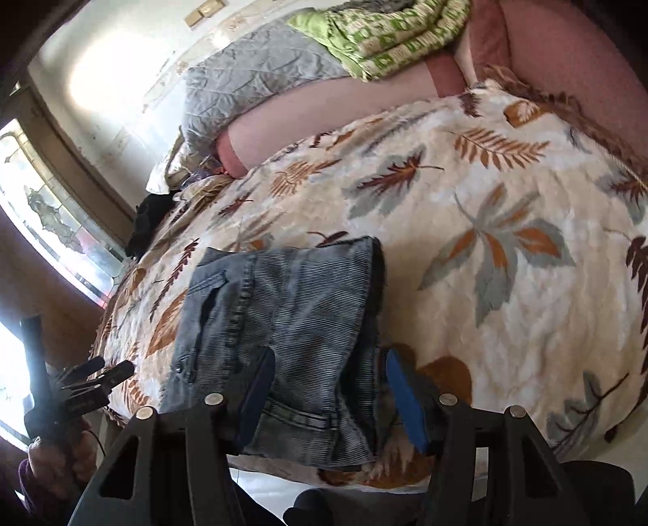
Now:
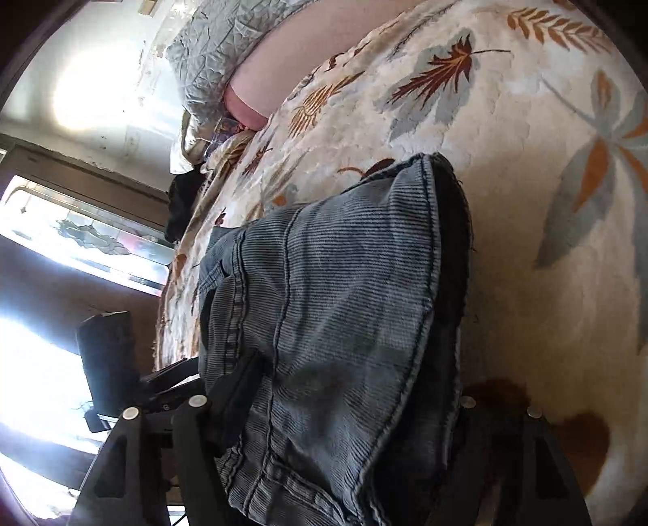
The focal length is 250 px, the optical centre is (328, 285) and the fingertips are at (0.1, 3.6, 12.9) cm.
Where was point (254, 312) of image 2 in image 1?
[256, 303]
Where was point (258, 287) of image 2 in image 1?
[261, 290]
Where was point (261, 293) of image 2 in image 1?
[263, 293]
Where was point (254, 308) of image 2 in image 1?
[256, 301]
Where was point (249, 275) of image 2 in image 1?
[256, 281]
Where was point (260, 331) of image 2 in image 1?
[260, 314]
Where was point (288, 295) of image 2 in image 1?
[284, 295]
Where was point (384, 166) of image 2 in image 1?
[341, 235]
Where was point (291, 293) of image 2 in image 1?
[286, 294]
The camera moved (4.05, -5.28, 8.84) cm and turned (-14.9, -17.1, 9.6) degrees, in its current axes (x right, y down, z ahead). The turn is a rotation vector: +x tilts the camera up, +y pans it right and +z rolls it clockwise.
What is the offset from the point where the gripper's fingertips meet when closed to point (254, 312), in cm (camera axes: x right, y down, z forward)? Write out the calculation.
Same point in image 1: (256, 303)
Lens distortion: small
With the camera's turn undone = (256, 303) rotated by (14.9, 17.1, -9.6) degrees = (331, 243)
Disparity in x = 331 − 254 = 77 px
Pixels from centre = 331 − 328 = 3 px
Depth = (focal length × move right − pixels from centre × move ahead) ÷ disparity = (250 × 4.05 − 3 × 8.84) ÷ 77 = (1012.5 − 26.52) ÷ 77 = 985.98 ÷ 77 = 12.8 cm
Right of the camera ≈ -3.9 cm
Down from the camera ≈ 1.5 cm
From the fingertips = (right, down, depth) − fingertips = (-3.9, 1.5, 12.8) − (0.1, 3.6, 12.9) = (-4.0, -2.1, -0.1) cm
Between the fingers? no
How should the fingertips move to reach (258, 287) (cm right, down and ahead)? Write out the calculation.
Same point in image 1: (261, 290)
Lens distortion: small
With the camera's turn undone = (261, 290) rotated by (14.9, 17.1, -9.6) degrees = (333, 229)
Disparity in x = 333 − 258 = 75 px
Pixels from centre = 333 − 328 = 5 px
Depth = (focal length × move right − pixels from centre × move ahead) ÷ disparity = (250 × 4.05 − 5 × 8.84) ÷ 75 = (1012.5 − 44.2) ÷ 75 = 968.3 ÷ 75 = 12.9 cm
Right of the camera = (x − centre x) × depth ÷ focal length = (258 − 328) × 12.9 ÷ 250 = -3.6 cm
Down from the camera = (y − centre y) × depth ÷ focal length = (287 − 285) × 12.9 ÷ 250 = 0.1 cm
From the fingertips = (right, down, depth) − fingertips = (-3.6, 0.1, 12.9) − (0.1, 3.6, 12.9) = (-3.7, -3.5, 0.0) cm
Between the fingers? no
